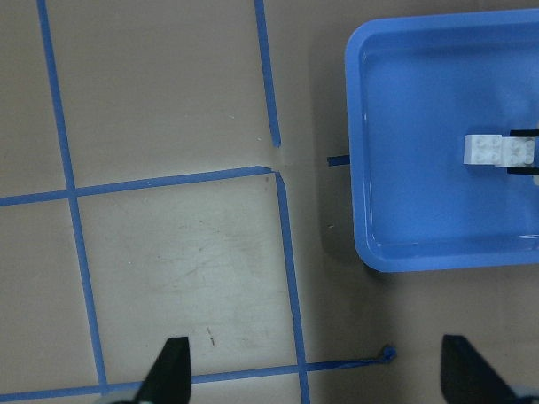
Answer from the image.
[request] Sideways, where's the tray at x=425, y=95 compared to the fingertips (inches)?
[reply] 5.6 in right
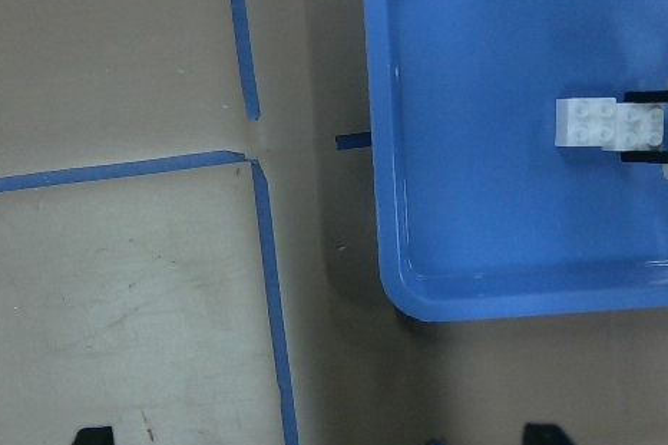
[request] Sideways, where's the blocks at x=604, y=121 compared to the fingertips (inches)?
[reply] 8.2 in right
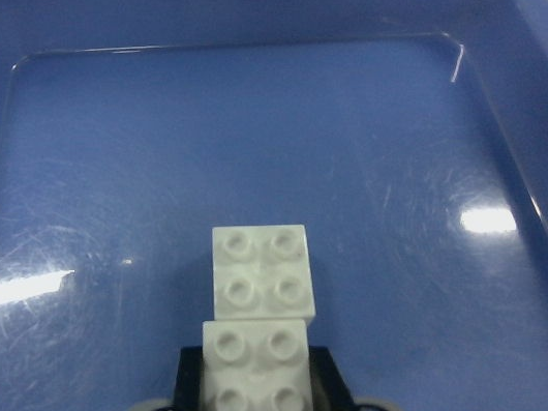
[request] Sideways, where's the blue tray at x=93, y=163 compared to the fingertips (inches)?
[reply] 2.6 in left
